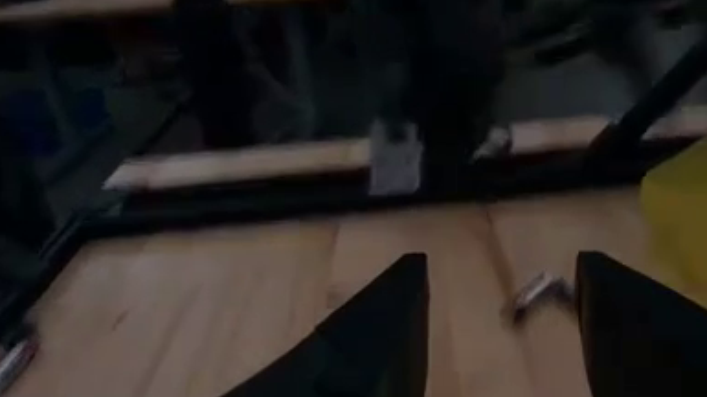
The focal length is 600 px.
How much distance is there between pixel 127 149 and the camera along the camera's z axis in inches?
121.12

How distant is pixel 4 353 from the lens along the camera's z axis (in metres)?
0.469

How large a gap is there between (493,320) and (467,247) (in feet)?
0.326

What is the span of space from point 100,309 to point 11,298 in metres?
0.068

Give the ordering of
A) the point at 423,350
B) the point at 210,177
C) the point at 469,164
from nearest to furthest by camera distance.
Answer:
the point at 423,350
the point at 469,164
the point at 210,177

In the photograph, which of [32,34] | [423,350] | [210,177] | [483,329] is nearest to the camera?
[423,350]

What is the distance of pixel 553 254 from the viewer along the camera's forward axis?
1.570 feet

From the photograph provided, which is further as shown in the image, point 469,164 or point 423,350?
point 469,164

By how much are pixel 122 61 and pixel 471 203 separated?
355.0 centimetres

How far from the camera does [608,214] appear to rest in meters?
0.519

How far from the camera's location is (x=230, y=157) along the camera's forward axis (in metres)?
0.725

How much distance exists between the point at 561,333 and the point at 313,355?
368 mm

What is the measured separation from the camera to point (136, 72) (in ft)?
12.184

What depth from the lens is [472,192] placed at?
0.576 meters

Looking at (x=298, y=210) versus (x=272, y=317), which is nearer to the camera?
(x=272, y=317)

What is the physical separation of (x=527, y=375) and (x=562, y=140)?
34.7 centimetres

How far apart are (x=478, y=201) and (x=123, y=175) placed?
401 mm

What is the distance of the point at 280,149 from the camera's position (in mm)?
723

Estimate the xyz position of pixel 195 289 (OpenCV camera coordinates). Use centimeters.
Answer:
(-12.6, 7.4, 51.5)

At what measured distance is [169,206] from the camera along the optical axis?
2.041ft

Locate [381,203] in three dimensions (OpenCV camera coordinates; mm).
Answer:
(29, 4, 585)

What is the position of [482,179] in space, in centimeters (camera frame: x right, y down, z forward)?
(12.8, -1.9, 57.9)

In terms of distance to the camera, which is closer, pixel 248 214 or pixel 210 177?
pixel 248 214
